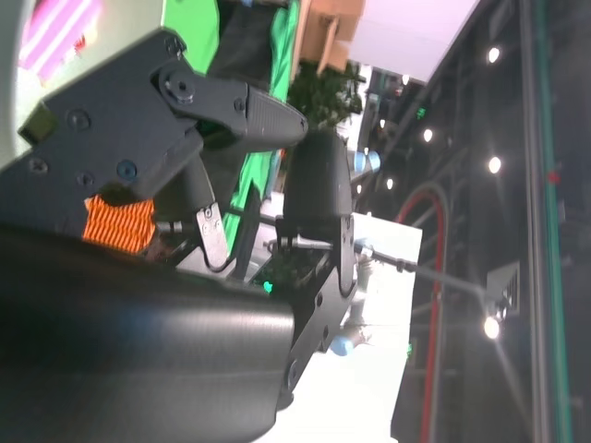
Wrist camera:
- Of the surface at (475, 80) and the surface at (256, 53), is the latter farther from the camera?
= no
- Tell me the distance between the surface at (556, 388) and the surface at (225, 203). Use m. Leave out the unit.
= 2.67
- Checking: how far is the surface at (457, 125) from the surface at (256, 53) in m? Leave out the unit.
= 4.47
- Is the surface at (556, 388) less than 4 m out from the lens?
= yes
